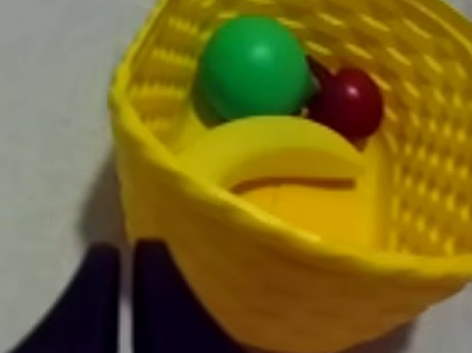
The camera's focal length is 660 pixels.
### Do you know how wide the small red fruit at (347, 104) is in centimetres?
The small red fruit at (347, 104): about 4.1 cm.

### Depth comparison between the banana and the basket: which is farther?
That's the banana.

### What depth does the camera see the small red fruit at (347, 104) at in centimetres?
About 37.7 cm from the camera.

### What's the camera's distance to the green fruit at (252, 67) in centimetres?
I'd estimate 35.7 cm.

